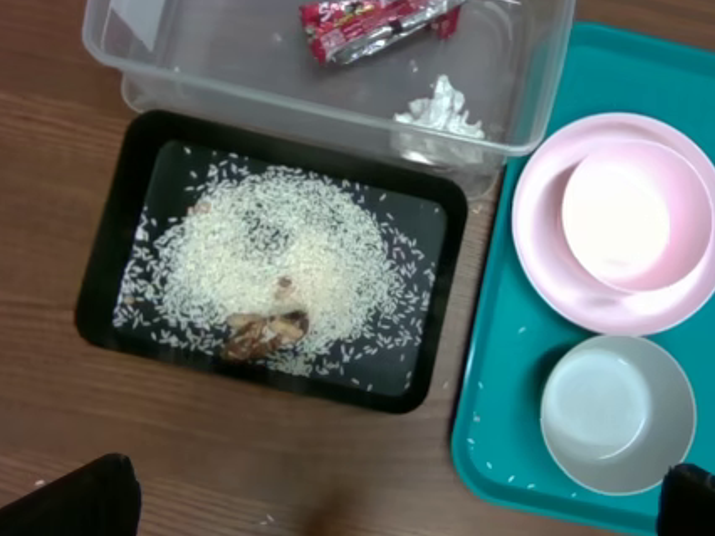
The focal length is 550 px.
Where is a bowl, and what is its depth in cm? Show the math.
Location: (618, 414)
Opposite edges: (618, 336), (618, 494)
Apparent size = 494 - 336 = 158 px
Actual size: about 12.0 cm
Depth = focal length * actual size / apparent size = 550 * 12.0 / 158 = 41.8 cm
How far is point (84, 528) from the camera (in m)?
0.08
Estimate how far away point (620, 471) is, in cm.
42.8
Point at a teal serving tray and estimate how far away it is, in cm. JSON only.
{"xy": [517, 442], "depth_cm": 44.7}
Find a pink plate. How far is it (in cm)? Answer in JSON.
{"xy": [537, 231], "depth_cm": 45.2}
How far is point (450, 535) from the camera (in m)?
0.44
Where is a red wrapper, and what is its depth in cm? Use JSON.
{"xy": [380, 22], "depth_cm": 42.3}
